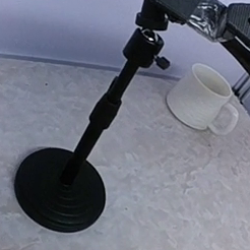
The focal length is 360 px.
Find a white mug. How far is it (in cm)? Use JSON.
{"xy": [199, 97], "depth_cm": 61.3}
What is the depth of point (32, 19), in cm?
54.9
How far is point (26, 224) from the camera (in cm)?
38.2
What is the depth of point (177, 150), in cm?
58.8
